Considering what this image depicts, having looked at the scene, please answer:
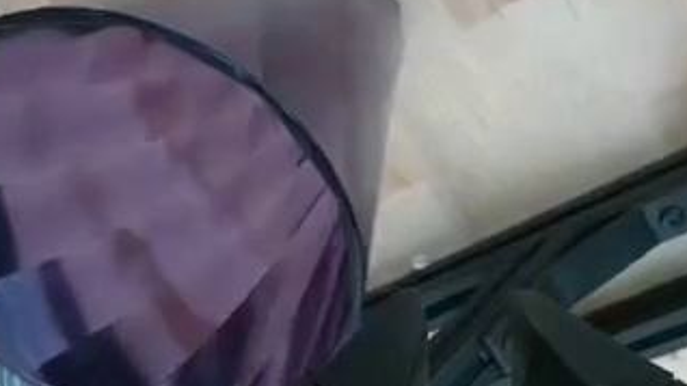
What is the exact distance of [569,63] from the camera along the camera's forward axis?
252 millimetres

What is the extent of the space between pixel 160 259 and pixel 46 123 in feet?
0.127

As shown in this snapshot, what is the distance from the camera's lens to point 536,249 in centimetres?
25.9

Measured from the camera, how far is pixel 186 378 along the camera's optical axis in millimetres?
157

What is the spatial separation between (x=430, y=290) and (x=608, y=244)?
7.6 cm

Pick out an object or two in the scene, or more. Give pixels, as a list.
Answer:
- dark-purple cup (141, 184)

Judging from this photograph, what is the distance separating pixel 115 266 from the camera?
16.0cm

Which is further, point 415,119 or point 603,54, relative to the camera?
point 415,119

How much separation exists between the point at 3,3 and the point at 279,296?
0.663 feet

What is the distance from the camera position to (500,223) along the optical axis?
287 mm

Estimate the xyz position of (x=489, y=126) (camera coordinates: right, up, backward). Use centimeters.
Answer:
(5.7, 2.6, -27.0)

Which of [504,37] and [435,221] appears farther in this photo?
[435,221]

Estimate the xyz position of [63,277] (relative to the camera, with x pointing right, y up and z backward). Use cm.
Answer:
(-5.8, -1.8, -15.5)

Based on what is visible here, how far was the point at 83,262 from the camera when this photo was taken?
157 mm

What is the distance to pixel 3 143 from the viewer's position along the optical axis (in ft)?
0.460

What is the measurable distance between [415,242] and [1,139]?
0.189 metres

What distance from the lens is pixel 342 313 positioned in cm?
14.0

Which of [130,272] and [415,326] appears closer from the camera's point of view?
[415,326]
